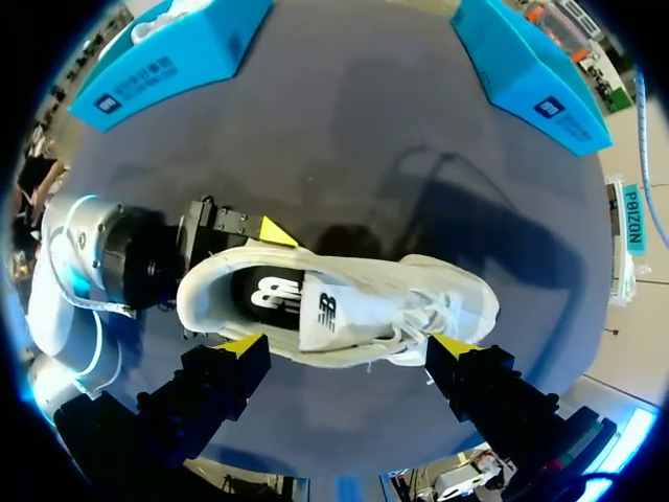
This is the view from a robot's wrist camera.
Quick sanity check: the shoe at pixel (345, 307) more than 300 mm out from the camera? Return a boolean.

False

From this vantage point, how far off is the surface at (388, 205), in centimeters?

23.3 cm

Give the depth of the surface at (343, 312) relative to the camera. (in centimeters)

14.1 cm

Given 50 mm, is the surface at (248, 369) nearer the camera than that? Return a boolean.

False

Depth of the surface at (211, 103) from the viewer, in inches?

8.1 in

